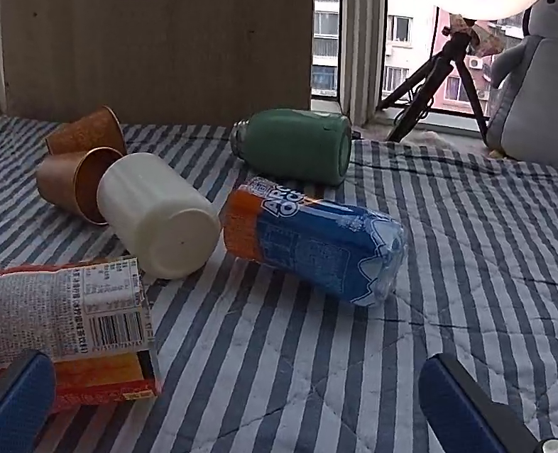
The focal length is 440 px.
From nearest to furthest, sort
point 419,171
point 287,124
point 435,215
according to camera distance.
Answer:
point 435,215, point 287,124, point 419,171

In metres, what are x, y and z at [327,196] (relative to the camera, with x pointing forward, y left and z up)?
(0.453, -0.051, 0.031)

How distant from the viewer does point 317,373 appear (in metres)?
0.257

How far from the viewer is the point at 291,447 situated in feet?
0.691

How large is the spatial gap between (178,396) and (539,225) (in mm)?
392

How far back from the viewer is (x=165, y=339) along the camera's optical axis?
27.6cm

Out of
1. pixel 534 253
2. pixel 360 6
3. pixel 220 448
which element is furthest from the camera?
pixel 360 6

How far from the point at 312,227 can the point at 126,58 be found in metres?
0.480

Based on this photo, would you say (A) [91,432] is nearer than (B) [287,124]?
Yes

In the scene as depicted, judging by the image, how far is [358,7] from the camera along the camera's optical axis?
577 millimetres

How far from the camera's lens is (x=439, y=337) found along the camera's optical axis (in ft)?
0.929

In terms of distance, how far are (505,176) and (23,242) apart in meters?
0.551

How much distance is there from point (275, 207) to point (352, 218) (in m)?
0.057

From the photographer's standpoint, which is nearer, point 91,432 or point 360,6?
point 91,432

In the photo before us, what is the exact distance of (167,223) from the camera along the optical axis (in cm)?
29.9

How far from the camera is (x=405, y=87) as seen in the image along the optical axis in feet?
2.038

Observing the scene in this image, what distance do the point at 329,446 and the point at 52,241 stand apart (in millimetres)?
302

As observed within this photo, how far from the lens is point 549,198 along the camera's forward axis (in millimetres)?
460

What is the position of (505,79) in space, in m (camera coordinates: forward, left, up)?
(0.569, -0.343, 0.217)

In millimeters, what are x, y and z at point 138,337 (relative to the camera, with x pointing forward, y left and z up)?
(195, 66, -52)

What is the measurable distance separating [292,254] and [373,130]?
41.2 cm

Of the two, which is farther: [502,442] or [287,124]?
[287,124]

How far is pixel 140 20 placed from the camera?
58.1 centimetres
